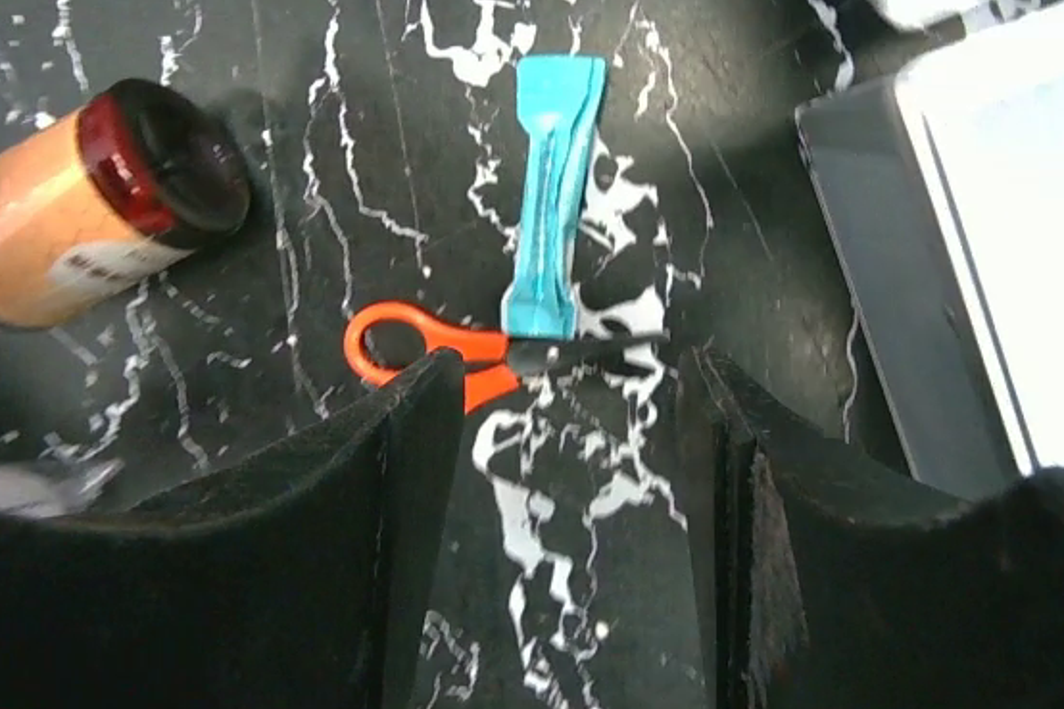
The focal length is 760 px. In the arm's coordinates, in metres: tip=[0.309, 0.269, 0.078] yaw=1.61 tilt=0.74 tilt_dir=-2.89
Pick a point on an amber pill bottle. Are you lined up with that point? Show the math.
Amber pill bottle: at (137, 181)
Where the gripper would land if lowered vertically: (615, 302)
Gap right in the image: about -0.106 m
Gap up in the image: about 0.033 m
Image right, in the arm's axes = (cos(yaw), sin(yaw)) = (cos(1.61), sin(1.61)) = (-0.039, 0.999)
Image up, in the arm's axes = (-sin(yaw), cos(yaw)) = (-0.999, -0.039)
Move = gap right * image right + gap up * image up = -0.106 * (-0.039, 0.999) + 0.033 * (-0.999, -0.039) = (-0.029, -0.107) m
New position = tip + move = (0.309, 0.269) + (-0.029, -0.107) = (0.280, 0.162) m
Distance to move = sqrt((-0.029)^2 + (-0.107)^2) = 0.111 m
Lined up (within 0.02 m)? 0.111 >= 0.02, so no
